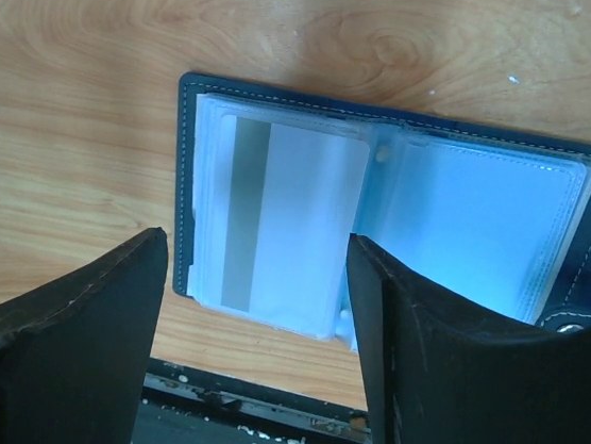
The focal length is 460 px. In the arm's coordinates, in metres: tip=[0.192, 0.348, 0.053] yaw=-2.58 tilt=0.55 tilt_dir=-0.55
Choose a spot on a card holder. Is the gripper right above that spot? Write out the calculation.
Card holder: at (488, 203)
Where the gripper would land: (277, 206)
Offset right in the picture ≈ 0.073 m
Offset up in the picture ≈ 0.009 m
Picture right, in the arm's axes = (cos(yaw), sin(yaw)) = (cos(-2.58), sin(-2.58)) = (-0.846, -0.533)
Picture up, in the arm's axes = (-sin(yaw), cos(yaw)) = (0.533, -0.846)
Move = offset right × picture right + offset up × picture up = 0.073 × (-0.846, -0.533) + 0.009 × (0.533, -0.846) = (-0.057, -0.047) m
Target = tip + move = (0.192, 0.348) + (-0.057, -0.047) = (0.135, 0.301) m
Length of the move = √((-0.057)² + (-0.047)²) = 0.074 m
Lined up (within 0.02 m)? 0.074 ≥ 0.02, so no
